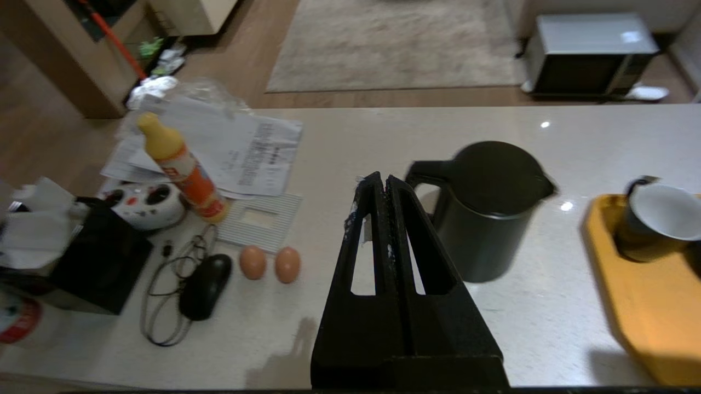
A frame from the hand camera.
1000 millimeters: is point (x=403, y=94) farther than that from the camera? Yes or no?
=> yes
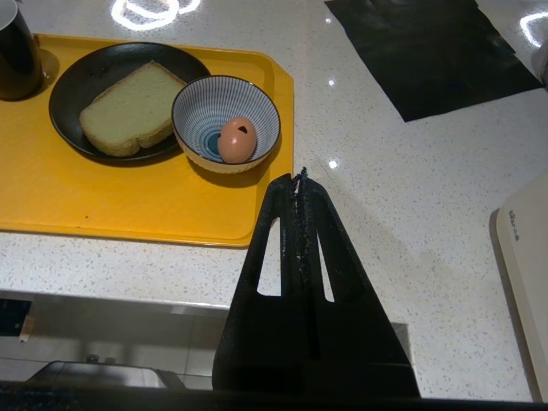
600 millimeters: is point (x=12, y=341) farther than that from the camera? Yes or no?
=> yes
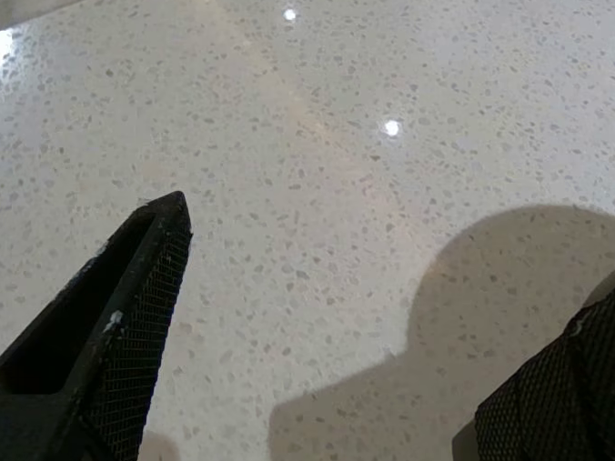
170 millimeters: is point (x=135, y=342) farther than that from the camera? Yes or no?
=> no
